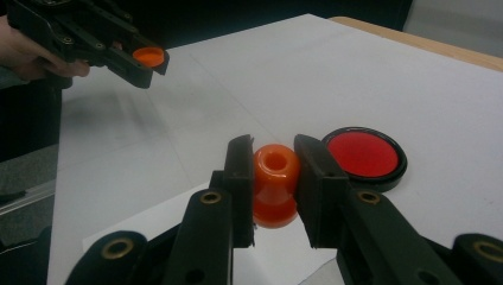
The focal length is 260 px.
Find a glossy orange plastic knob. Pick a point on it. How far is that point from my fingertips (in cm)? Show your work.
Where the fingertips would meet: at (271, 157), depth ≈ 11.2 cm
Glossy orange plastic knob: at (277, 163), depth ≈ 9.5 cm
Forward = object depth − fingertip depth = 9.5 − 11.2 = -1.7 cm
Right of the fingertips ≈ 0.1 cm
Down from the fingertips ≈ 0.1 cm
Total distance = √(forward² + right² + down²) = √((-1.7)² + 0.1² + 0.1²) = 1.7 cm
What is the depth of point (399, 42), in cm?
45.8
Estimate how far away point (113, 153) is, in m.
0.258
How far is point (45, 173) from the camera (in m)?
1.240
